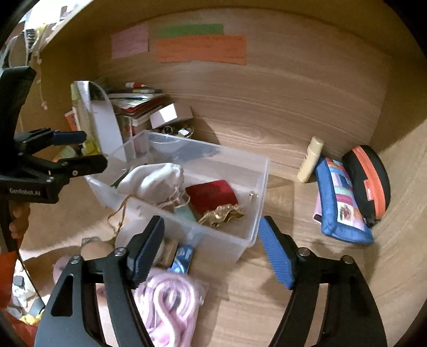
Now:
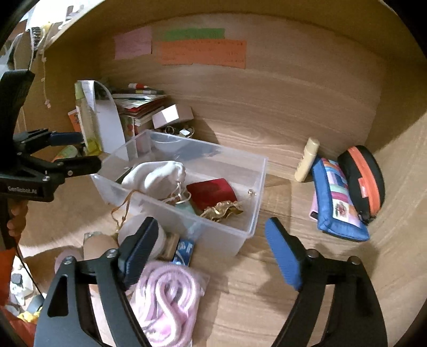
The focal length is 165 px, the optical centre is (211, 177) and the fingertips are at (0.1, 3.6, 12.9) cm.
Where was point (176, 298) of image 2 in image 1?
[175, 306]
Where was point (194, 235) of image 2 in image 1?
[194, 240]
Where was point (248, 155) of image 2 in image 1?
[249, 155]
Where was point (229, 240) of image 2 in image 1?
[229, 246]
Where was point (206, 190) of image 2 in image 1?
[207, 192]
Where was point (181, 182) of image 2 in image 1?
[180, 185]
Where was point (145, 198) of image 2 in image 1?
[142, 203]
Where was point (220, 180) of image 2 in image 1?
[220, 181]
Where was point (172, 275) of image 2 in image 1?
[170, 283]
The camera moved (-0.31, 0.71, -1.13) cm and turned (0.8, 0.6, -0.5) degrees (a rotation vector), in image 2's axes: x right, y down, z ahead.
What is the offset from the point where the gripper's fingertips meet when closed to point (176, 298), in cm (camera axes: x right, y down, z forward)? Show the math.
Same point in image 1: (175, 306)
Lens distortion: too large to triangulate
Depth by eye ≈ 14.7 cm
Right of the camera ≈ -4.0 cm
Down from the camera ≈ 13.8 cm
From the fingertips = (right, down, depth) − fingertips = (-4.0, 13.8, 14.7) − (0.1, 3.6, 12.9) = (-4.1, 10.2, 1.8) cm
Would closing now pinch that exact spot? no
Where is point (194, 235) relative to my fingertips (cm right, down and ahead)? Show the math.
Same point in image 1: (194, 240)
Lens distortion: small
Without the rotation = (194, 240) rotated by (-0.8, -0.6, 0.5) degrees = (192, 243)
Shift in y = 243 − 235 = 8 px, too small to triangulate
Depth by eye ≈ 20.6 cm
Right of the camera ≈ -2.2 cm
Down from the camera ≈ 7.6 cm
From the fingertips = (right, down, depth) − fingertips = (-2.2, 7.6, 20.6) − (0.1, 3.6, 12.9) = (-2.3, 4.0, 7.7) cm
Would closing now pinch that exact spot? no
